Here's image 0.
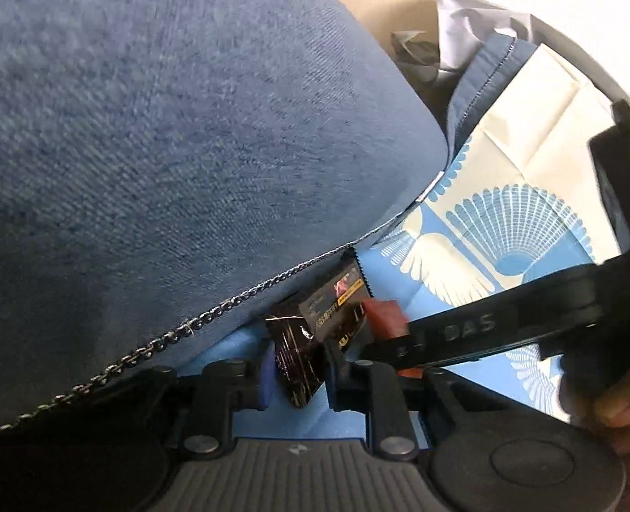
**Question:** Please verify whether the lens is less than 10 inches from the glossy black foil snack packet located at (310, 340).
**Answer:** yes

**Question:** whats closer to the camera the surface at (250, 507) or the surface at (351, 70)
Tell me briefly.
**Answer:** The surface at (250, 507) sits closer.

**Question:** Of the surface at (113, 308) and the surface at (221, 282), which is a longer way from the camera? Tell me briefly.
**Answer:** I think the surface at (221, 282).

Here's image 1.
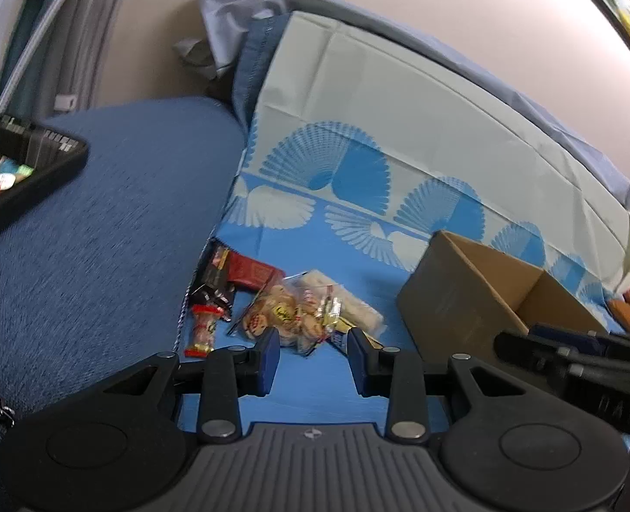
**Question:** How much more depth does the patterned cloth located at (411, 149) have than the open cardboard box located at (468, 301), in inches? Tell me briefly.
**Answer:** Something like 13.2 inches.

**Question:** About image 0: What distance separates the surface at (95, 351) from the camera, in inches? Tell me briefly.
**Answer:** The surface at (95, 351) sits about 2.6 inches away.

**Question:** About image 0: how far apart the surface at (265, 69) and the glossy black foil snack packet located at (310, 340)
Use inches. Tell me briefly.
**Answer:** roughly 5.1 inches

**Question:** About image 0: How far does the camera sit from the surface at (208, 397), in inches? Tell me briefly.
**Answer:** 3.0 inches or so.

